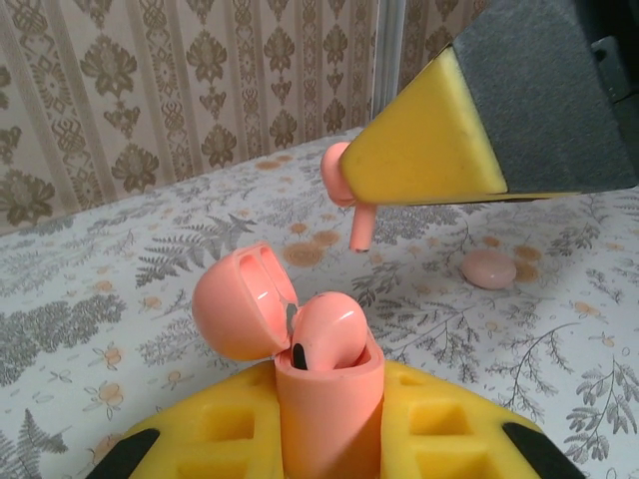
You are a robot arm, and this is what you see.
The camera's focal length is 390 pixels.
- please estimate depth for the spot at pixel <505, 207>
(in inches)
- The camera is 20 inches from the spot at pixel <505, 207>.
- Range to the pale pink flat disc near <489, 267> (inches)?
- The pale pink flat disc near <489, 267> sits about 14 inches away.
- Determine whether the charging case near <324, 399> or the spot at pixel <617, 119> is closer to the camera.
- Closer: the charging case near <324, 399>
